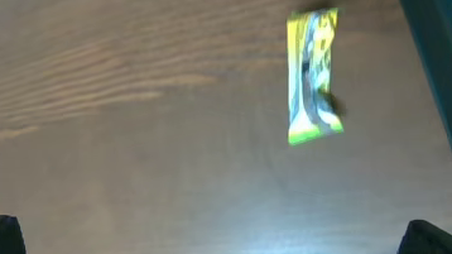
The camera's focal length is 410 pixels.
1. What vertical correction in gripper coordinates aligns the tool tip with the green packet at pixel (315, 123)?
Down: 10.7cm
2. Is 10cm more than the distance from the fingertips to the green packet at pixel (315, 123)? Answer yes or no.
No
